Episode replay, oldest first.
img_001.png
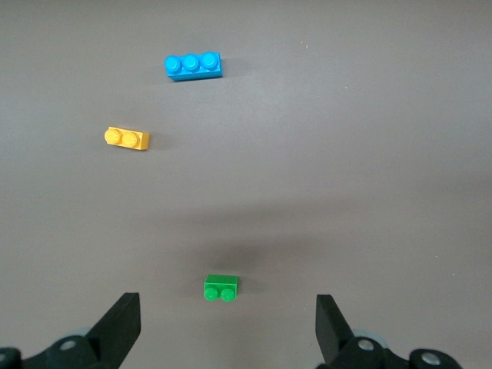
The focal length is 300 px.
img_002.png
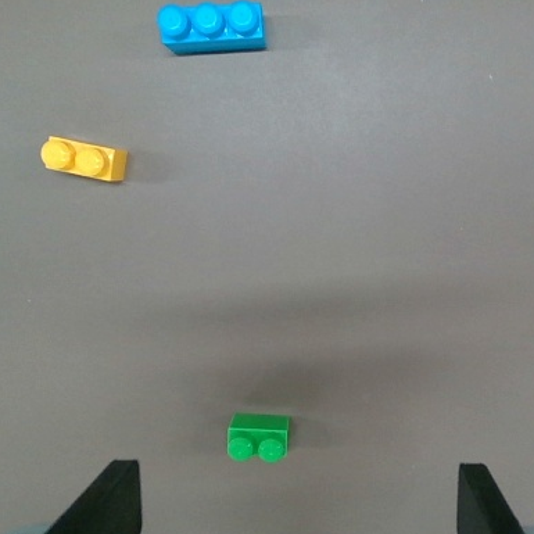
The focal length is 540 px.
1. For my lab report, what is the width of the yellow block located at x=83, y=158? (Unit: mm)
~33 millimeters
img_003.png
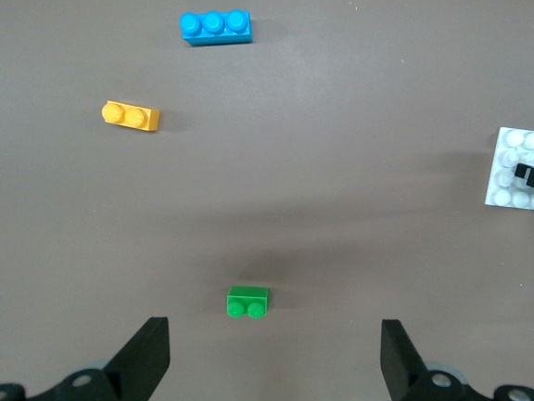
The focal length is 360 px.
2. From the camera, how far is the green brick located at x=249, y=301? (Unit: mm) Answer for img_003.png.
~562 millimeters
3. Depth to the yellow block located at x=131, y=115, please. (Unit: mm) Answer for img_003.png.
~505 millimeters
